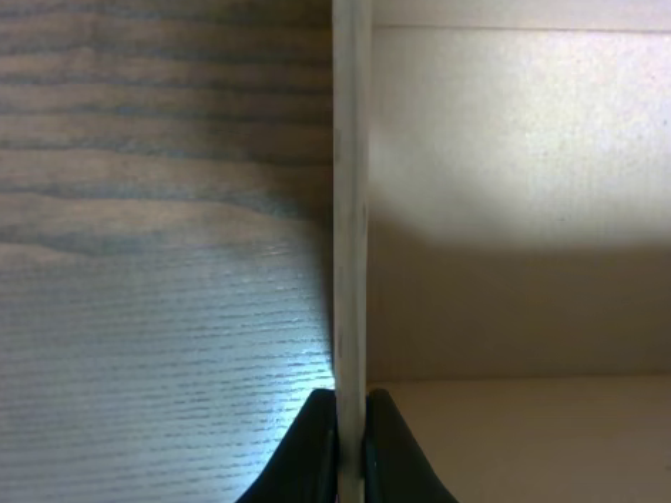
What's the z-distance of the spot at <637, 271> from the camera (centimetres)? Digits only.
17.8
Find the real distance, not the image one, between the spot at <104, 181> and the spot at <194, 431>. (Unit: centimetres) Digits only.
9.9
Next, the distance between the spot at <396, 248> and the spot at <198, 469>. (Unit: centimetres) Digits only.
11.6
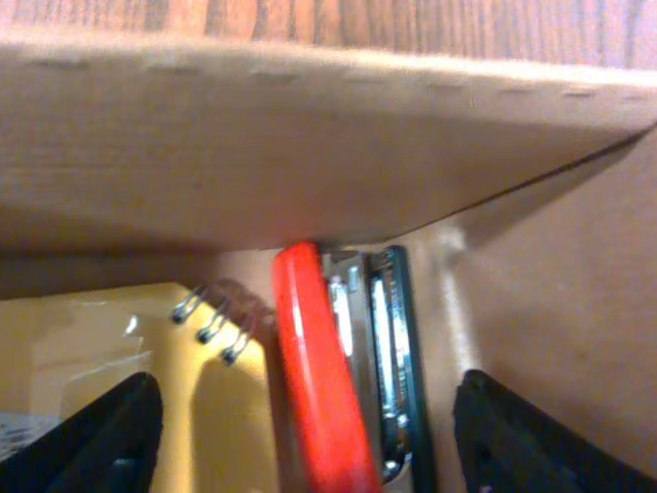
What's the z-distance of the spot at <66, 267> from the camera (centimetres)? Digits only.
12.3
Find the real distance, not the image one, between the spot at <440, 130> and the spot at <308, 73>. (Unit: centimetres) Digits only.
2.5
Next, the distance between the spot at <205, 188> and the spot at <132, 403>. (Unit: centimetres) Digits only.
4.2
